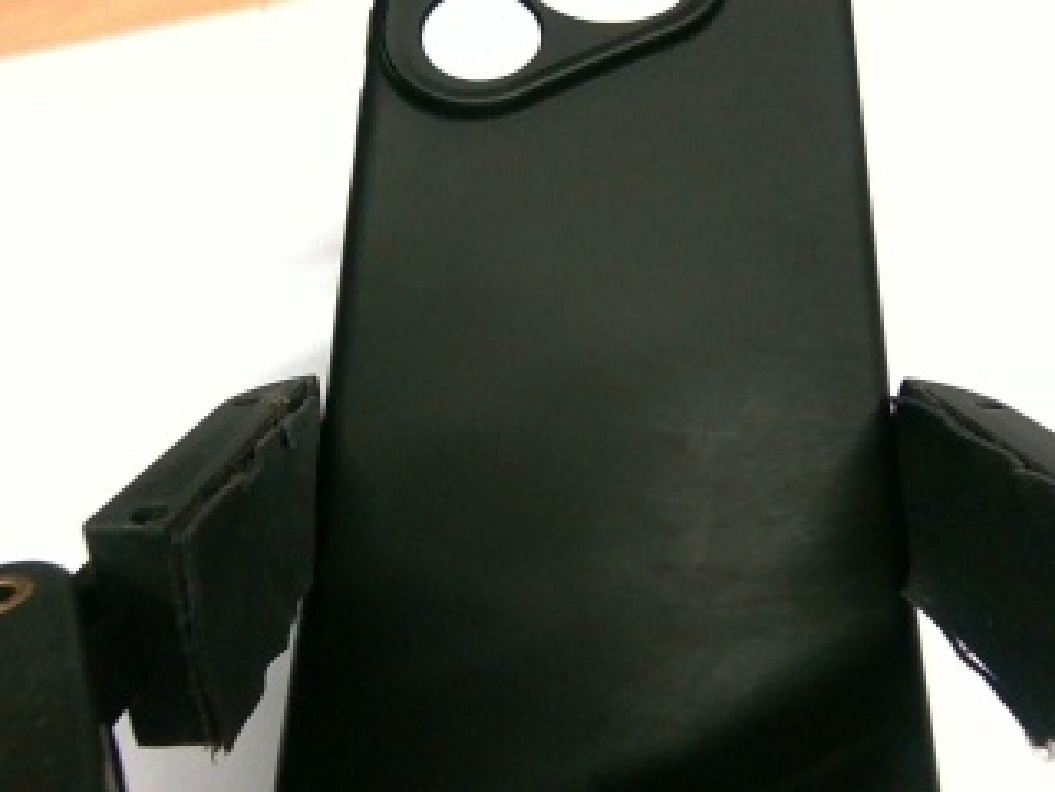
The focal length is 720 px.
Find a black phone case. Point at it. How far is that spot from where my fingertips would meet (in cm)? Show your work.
Where the fingertips would meet: at (598, 445), depth: about 11.4 cm
Black phone case: at (608, 618), depth: about 7.8 cm
Ahead = object depth - fingertip depth = 7.8 - 11.4 = -3.6 cm
Right of the fingertips: about -0.2 cm
Down from the fingertips: about 1.7 cm
Total distance = sqrt(ahead^2 + right^2 + down^2) = sqrt((-3.6)^2 + (-0.2)^2 + 1.7^2) = 4.0 cm
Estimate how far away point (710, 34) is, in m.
0.095
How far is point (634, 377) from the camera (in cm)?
8.4
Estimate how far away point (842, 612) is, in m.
0.077
